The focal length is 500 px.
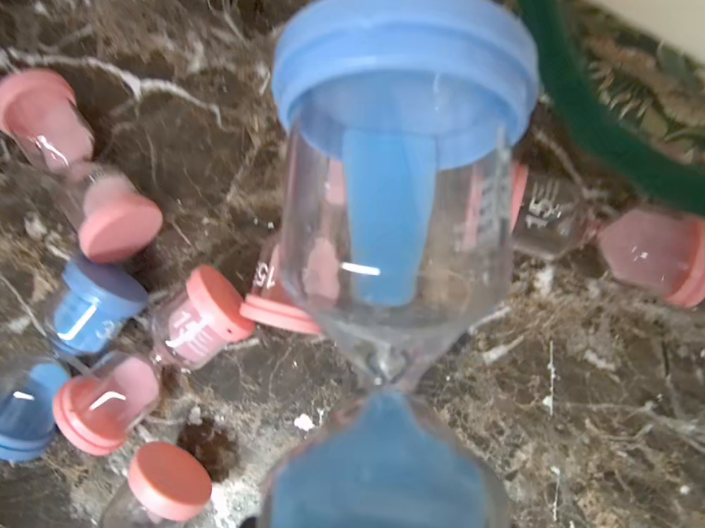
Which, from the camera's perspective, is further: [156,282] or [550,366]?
[156,282]

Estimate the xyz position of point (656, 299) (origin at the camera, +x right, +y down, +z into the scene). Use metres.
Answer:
(0.156, 0.017, 0.247)

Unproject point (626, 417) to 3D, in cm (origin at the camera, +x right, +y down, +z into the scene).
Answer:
(13.8, 7.2, 24.4)

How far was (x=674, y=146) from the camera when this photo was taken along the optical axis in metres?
0.250

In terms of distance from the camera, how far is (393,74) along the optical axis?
6.7cm

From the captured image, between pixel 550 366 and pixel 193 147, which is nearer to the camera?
pixel 550 366

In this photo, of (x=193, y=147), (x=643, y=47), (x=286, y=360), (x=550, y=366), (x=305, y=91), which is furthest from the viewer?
(x=193, y=147)

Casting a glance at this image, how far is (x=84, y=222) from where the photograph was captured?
0.879ft

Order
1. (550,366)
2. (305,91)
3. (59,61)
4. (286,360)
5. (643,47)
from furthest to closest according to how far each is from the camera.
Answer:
(59,61) > (286,360) > (550,366) > (643,47) > (305,91)

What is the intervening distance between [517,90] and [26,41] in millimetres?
365

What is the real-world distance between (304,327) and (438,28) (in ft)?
0.623

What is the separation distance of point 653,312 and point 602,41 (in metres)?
0.127

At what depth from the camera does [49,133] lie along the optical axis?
0.287m

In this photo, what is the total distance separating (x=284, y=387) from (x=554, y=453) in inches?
5.72

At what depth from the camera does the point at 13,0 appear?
335 mm

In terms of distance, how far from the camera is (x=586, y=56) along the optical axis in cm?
24.7

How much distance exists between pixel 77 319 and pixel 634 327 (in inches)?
11.33

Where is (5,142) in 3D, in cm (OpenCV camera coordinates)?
(-21.9, -7.2, 32.5)

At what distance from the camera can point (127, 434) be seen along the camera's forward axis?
27.5 cm

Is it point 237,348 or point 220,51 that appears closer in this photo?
point 237,348

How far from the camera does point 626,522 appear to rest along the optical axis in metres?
0.240

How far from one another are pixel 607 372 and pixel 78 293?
27.2 cm

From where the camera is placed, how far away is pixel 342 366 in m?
0.273
